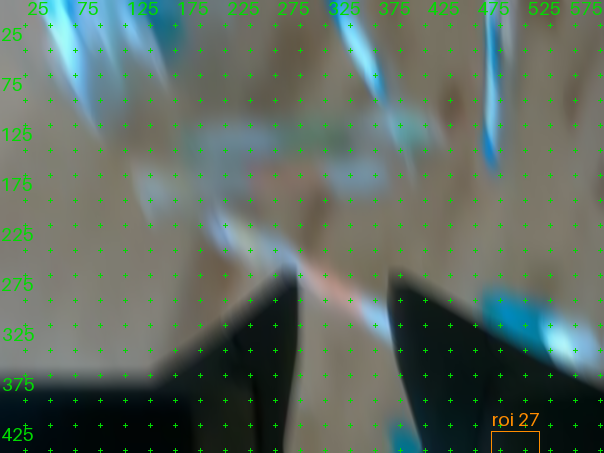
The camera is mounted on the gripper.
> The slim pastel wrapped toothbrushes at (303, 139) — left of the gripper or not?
yes
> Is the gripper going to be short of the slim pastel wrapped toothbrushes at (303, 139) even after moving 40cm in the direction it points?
no
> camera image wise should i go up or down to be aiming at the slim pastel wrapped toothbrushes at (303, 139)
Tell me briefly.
Up in the wrist-cam view.
